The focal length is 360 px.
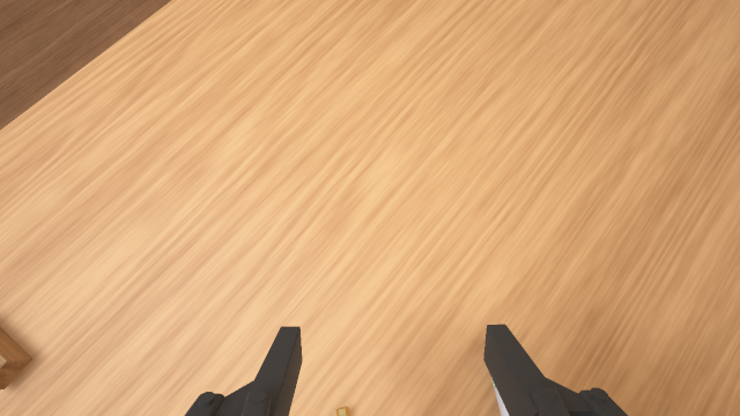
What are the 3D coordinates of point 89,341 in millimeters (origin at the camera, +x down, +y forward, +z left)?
(92, 252, 194)

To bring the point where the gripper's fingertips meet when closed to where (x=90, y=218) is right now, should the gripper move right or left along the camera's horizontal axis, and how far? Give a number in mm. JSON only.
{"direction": "left", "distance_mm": 224}

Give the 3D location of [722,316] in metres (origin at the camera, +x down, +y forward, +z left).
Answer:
(0.076, 0.255, -0.247)

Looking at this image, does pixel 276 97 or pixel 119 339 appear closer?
pixel 119 339

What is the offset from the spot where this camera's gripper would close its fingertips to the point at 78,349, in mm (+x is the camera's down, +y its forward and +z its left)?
(42, 102, 210)

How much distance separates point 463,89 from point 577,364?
0.745ft

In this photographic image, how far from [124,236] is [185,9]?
21.9cm

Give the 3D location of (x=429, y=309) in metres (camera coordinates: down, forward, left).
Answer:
(0.072, 0.257, -0.042)

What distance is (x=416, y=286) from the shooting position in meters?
0.262

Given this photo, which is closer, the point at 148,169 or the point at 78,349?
the point at 78,349

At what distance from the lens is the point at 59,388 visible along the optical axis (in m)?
0.242

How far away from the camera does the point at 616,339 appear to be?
251 millimetres

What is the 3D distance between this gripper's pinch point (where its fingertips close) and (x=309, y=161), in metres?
0.182

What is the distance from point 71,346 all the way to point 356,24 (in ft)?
1.112

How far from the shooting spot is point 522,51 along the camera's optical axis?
1.072 ft

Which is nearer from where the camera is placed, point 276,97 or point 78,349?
point 78,349

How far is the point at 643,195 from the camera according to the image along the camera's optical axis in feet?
0.930

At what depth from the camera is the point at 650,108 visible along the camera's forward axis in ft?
1.010

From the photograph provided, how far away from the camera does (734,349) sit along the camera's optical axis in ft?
0.815

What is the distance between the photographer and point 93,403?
0.786 ft

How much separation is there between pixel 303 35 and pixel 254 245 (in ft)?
0.649

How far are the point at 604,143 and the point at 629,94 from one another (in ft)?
0.187

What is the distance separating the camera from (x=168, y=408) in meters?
0.238

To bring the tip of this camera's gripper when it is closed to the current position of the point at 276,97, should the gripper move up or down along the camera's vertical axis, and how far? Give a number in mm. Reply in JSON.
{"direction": "up", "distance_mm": 150}
